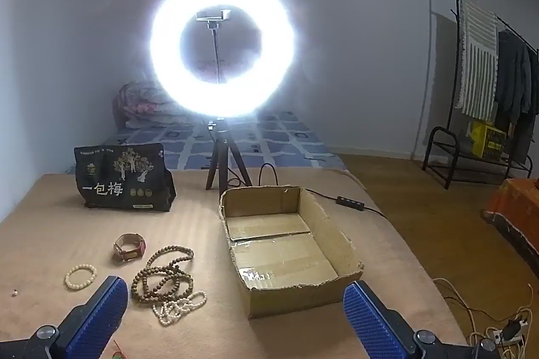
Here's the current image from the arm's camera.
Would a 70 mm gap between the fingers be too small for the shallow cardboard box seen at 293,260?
yes
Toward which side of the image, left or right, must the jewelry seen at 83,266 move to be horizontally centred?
right
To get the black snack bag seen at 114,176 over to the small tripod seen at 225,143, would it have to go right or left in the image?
right
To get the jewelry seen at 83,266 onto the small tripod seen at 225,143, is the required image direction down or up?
up
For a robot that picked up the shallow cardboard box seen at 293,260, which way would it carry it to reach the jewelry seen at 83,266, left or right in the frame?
left
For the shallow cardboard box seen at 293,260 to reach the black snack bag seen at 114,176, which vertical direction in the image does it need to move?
up
